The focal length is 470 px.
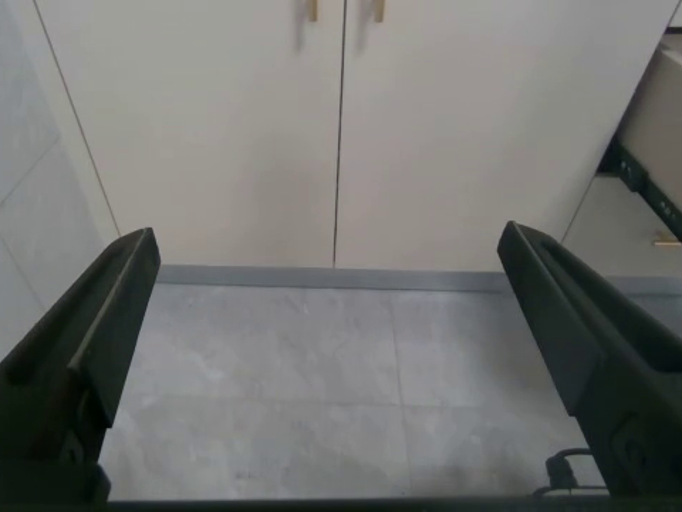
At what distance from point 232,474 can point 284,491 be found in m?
0.09

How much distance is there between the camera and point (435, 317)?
101.4cm

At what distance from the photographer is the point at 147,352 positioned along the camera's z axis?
0.91 m

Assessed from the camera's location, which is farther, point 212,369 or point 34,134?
point 212,369

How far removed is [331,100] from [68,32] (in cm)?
37.9

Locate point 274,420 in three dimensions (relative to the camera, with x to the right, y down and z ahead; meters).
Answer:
(-0.121, 0.294, 0.814)

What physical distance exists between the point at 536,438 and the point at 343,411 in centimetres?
33.3

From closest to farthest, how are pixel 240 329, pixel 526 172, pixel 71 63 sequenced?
pixel 71 63, pixel 526 172, pixel 240 329

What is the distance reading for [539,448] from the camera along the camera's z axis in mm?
807

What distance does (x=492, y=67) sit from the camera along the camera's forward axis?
2.156 feet

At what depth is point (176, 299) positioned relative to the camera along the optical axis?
101.9 centimetres

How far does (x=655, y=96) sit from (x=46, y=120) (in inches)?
34.76

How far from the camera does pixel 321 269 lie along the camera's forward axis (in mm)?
1028

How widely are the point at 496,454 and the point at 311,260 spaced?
0.47 metres

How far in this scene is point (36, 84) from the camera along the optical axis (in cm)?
63.9

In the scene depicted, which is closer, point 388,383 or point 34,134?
point 34,134

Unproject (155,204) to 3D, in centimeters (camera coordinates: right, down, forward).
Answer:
(-34.0, -9.5, 81.1)

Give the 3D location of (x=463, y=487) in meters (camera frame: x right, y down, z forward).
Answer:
(0.194, 0.370, 0.751)

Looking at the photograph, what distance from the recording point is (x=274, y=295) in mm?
1047

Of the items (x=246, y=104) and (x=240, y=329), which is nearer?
(x=246, y=104)

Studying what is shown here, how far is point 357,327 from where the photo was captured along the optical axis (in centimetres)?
98.5

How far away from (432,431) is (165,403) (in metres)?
0.48

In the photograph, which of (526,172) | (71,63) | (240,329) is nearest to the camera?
(71,63)
